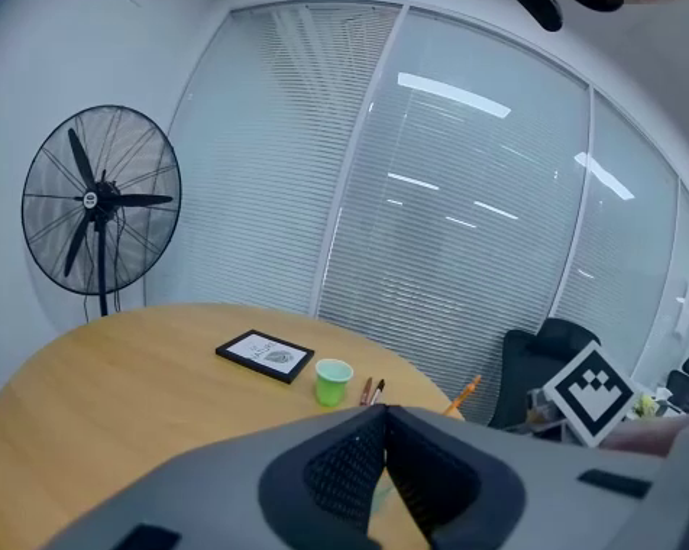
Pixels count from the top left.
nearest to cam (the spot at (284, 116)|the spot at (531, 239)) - the spot at (531, 239)
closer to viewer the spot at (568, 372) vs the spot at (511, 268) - the spot at (568, 372)
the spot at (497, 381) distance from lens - 32.8 inches
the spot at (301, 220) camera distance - 36.5 inches
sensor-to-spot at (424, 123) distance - 31.3 inches
